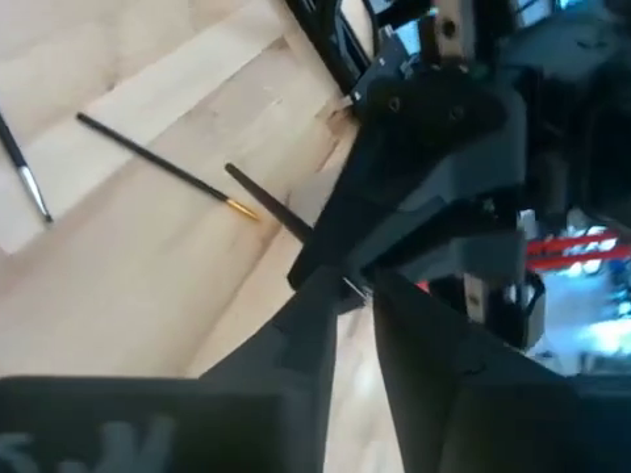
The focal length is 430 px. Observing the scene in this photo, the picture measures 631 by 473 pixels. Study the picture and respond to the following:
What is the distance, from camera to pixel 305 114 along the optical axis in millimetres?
489

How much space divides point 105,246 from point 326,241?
8.76 inches

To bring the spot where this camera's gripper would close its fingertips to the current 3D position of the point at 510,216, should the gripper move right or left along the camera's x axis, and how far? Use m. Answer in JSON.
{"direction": "right", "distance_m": 0.062}

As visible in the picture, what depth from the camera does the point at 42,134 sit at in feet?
0.922

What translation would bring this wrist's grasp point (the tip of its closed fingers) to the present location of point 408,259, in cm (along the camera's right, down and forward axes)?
(1.8, -1.2, 3.0)

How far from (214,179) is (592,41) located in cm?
29.5

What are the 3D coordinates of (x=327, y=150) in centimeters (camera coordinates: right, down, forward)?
(1.5, -10.2, 50.8)

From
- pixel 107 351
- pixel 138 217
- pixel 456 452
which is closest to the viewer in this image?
pixel 456 452

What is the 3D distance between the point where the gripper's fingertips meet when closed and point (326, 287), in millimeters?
22

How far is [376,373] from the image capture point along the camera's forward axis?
1.613 feet

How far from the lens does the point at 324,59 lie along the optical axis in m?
0.535

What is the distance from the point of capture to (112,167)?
0.312 meters

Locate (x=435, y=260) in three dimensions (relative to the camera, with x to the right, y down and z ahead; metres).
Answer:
(0.041, 0.008, 0.143)

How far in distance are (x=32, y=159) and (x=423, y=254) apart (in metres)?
0.261

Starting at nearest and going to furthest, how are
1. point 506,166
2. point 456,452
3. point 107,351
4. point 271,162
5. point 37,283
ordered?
point 456,452 → point 506,166 → point 37,283 → point 107,351 → point 271,162

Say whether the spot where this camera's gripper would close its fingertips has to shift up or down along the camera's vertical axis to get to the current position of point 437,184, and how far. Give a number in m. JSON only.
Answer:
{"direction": "up", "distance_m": 0.035}

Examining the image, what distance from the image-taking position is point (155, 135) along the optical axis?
342 millimetres

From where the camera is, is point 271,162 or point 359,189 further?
point 271,162

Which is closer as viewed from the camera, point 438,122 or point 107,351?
point 438,122

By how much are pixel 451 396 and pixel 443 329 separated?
13 millimetres

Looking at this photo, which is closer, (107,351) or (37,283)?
(37,283)

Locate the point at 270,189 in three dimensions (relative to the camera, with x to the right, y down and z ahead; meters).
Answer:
(-0.045, -0.046, 0.424)

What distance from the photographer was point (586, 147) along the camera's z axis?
0.143m

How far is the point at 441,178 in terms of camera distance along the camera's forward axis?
0.128 m

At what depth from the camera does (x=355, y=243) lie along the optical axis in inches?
4.94

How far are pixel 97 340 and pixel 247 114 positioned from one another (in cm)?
24.8

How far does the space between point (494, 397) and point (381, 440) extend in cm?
47.6
